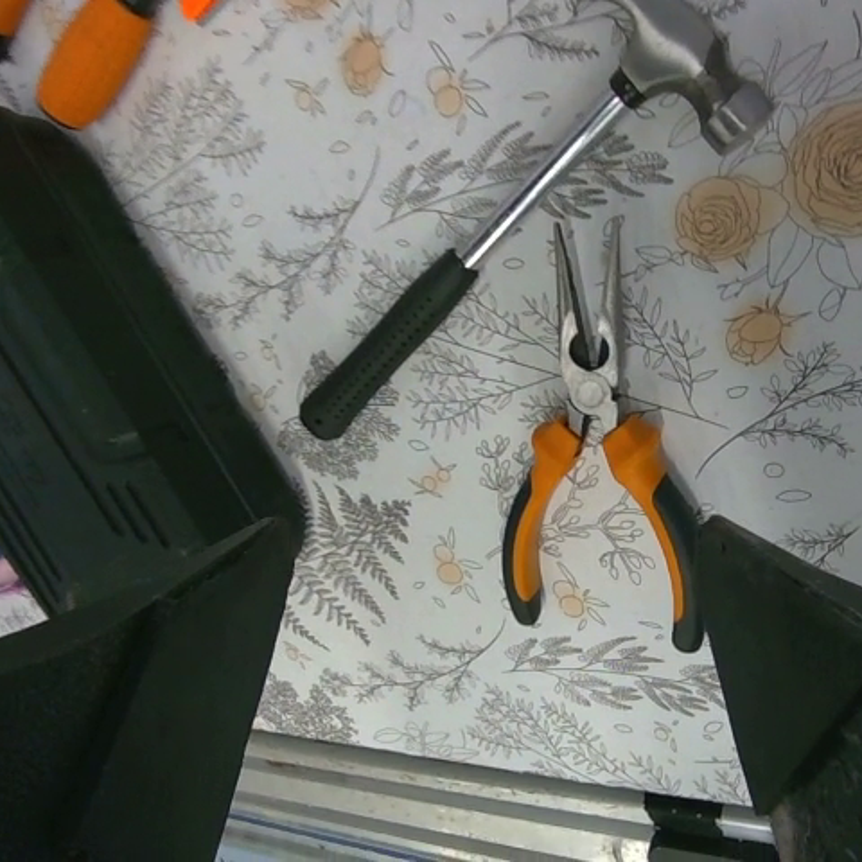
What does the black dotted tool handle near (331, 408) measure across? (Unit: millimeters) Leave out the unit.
18

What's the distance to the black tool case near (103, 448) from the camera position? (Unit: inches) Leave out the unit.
11.3

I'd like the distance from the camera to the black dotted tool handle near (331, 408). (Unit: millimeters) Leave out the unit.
296

